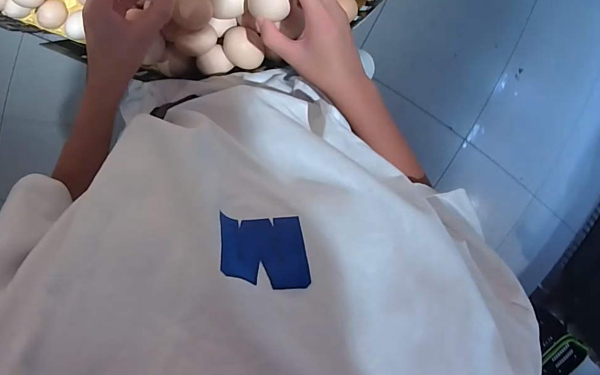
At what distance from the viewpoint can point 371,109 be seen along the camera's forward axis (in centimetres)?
36.7

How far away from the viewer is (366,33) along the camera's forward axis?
49.84 inches

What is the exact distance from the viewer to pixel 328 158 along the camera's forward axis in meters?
0.275

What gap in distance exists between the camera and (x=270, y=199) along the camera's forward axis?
0.778 ft

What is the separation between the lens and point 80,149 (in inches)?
12.97

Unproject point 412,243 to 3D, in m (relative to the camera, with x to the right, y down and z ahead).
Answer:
(0.069, 0.034, 0.225)

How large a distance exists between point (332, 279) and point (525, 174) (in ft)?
5.902

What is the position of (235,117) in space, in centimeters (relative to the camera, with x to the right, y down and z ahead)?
(-5.4, -6.0, 31.5)

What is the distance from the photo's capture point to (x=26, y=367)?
135 millimetres

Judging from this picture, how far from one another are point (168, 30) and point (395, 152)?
287 mm

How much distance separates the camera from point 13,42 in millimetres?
1063

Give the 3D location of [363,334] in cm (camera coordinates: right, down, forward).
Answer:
(3.5, 7.5, 18.5)

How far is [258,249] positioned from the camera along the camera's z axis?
0.212 metres

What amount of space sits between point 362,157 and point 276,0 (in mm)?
173

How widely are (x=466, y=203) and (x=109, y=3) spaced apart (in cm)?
40.2

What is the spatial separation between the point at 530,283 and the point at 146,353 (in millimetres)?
2436

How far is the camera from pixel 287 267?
8.12 inches
